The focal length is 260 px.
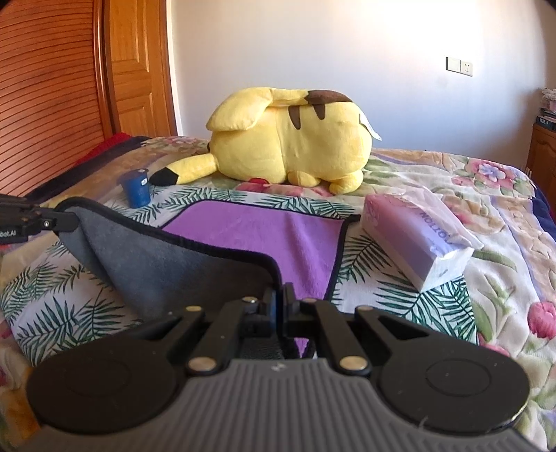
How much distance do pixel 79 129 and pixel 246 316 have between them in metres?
0.953

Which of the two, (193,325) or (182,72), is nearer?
(193,325)

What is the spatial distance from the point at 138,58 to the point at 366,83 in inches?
56.61

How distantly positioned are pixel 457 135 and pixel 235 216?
1.431m

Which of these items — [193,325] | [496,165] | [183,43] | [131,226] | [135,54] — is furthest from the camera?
[183,43]

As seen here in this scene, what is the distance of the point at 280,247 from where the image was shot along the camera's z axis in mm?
336

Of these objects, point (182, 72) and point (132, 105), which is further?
point (182, 72)

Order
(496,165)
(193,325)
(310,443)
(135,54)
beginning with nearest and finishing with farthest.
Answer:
(310,443)
(193,325)
(496,165)
(135,54)

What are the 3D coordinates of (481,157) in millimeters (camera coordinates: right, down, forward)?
(1214, -420, 1148)

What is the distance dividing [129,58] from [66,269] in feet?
5.055

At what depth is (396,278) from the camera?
0.936 ft

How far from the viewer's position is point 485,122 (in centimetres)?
104.0

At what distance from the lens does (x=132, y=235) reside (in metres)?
0.173

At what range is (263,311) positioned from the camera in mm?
98

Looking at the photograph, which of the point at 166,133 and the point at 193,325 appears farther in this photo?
the point at 166,133

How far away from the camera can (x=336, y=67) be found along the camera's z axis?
123.5 cm

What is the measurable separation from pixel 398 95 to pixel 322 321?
1505 mm

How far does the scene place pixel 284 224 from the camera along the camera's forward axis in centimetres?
38.4

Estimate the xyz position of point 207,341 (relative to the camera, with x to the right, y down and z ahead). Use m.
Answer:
(-0.020, 0.032, 0.065)

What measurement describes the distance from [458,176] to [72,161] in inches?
48.02

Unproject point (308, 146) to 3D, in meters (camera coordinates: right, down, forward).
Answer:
(0.060, -0.169, 0.516)

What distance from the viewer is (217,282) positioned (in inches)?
6.26

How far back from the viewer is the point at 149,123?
4.923 feet
